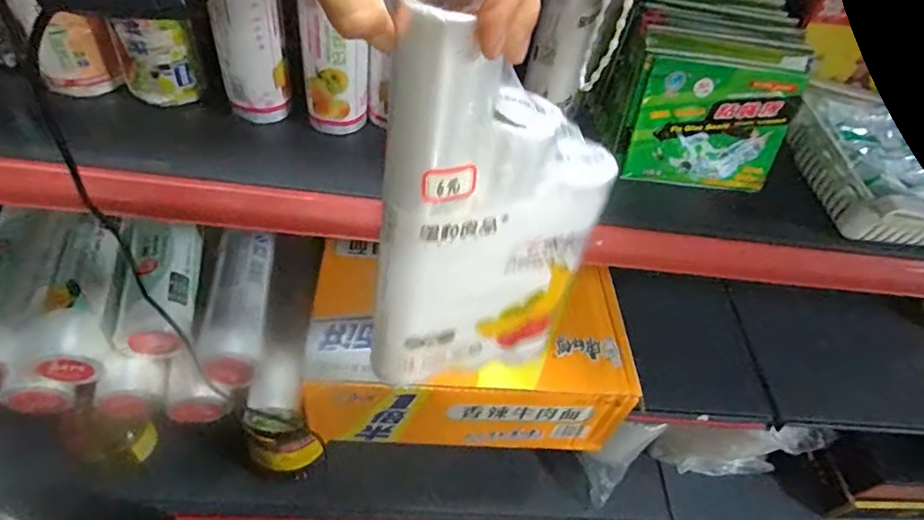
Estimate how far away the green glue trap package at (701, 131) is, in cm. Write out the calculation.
Opposite edges: (625, 111), (786, 132)
Real size ≈ 16.3 cm
Size in pixels = √((786 - 625)² + (132 - 111)²) = 162 px
Focal length ≈ 550 px
Distance from the camera = focal length · real size / size in pixels = 550 · 16.3 / 162 = 55.3 cm
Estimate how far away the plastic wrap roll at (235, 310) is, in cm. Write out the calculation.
Opposite edges: (256, 231), (220, 386)
Real size ≈ 21.5 cm
Size in pixels = √((256 - 220)² + (386 - 231)²) = 159 px
Distance from the camera = focal length · real size / size in pixels = 550 · 21.5 / 159 = 74.4 cm
